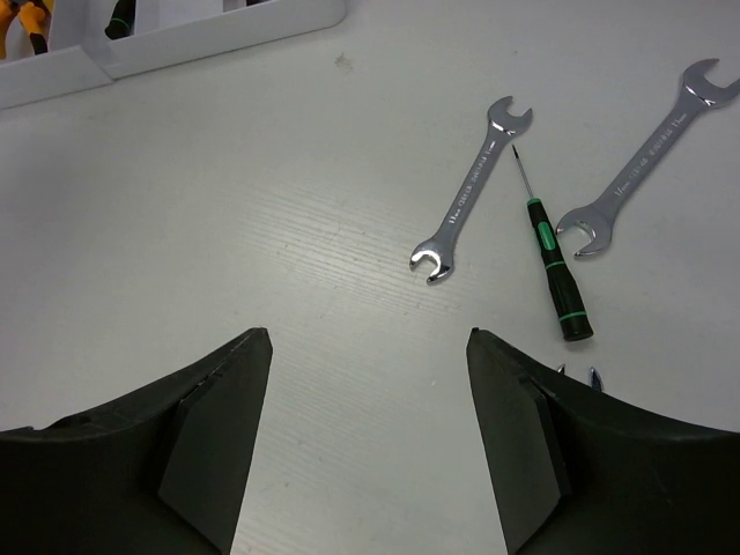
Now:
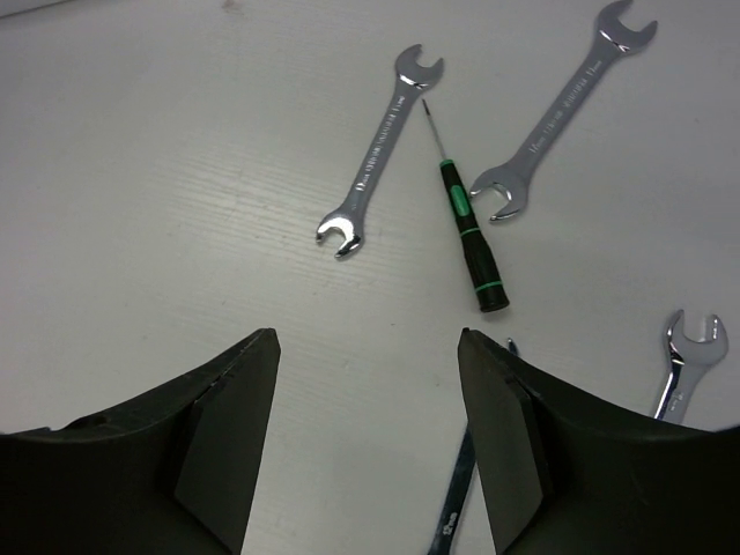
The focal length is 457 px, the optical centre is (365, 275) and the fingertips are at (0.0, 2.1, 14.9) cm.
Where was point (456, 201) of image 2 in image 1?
[542, 236]
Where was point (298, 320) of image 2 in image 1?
[389, 337]
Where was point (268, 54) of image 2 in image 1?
[373, 103]
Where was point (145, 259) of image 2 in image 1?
[254, 273]
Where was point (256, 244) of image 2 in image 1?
[354, 266]
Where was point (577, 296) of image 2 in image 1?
[663, 331]
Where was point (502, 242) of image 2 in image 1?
[587, 276]
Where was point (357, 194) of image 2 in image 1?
[449, 226]
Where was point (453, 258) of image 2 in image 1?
[538, 288]
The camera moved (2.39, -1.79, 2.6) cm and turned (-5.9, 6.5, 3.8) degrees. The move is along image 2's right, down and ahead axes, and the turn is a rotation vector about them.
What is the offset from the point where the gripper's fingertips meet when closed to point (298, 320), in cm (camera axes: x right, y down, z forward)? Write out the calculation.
In image 1: (389, 337)
Lens distortion: small
Without the rotation = (389, 337) rotated by (5.9, -6.5, -3.8) degrees = (340, 290)
Disparity in x = 340 - 298 = 42 px
Pixels from centre = 340 - 365 = -25 px
Depth = (focal length * move right - pixels from centre * move ahead) / disparity = (457 * 2.39 - (-25) * 2.6) / 42 = (1092.23 - (-65)) / 42 = 1157.23 / 42 = 27.6 cm
Right of the camera = (x - centre x) * depth / focal length = (298 - 365) * 27.6 / 457 = -4.0 cm
Down from the camera = (y - centre y) * depth / focal length = (320 - 275) * 27.6 / 457 = 2.7 cm
From the fingertips = (right, down, depth) - fingertips = (-4.0, 2.7, 27.6) - (0.0, 2.1, 14.9) = (-4.0, 0.6, 12.7) cm
Would the fingertips close on that exact spot? no
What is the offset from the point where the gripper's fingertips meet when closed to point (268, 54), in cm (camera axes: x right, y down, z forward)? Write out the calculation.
In image 1: (373, 103)
Lens distortion: small
Without the rotation = (373, 103) rotated by (5.9, -6.5, -3.8) degrees = (307, 47)
Disparity in x = 307 - 268 = 39 px
Pixels from centre = 307 - 365 = -58 px
Depth = (focal length * move right - pixels from centre * move ahead) / disparity = (457 * 2.39 - (-58) * 2.6) / 39 = (1092.23 - (-150.8)) / 39 = 1243.03 / 39 = 31.9 cm
Right of the camera = (x - centre x) * depth / focal length = (268 - 365) * 31.9 / 457 = -6.8 cm
Down from the camera = (y - centre y) * depth / focal length = (54 - 275) * 31.9 / 457 = -15.4 cm
From the fingertips = (right, down, depth) - fingertips = (-6.8, -15.4, 31.9) - (0.0, 2.1, 14.9) = (-6.8, -17.5, 17.0) cm
Would the fingertips close on that exact spot? no
